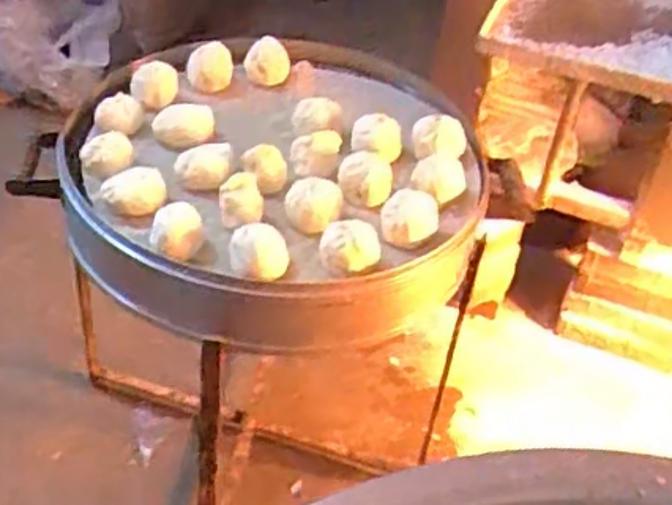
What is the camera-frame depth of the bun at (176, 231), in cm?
101.8
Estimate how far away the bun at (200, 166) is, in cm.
115.2
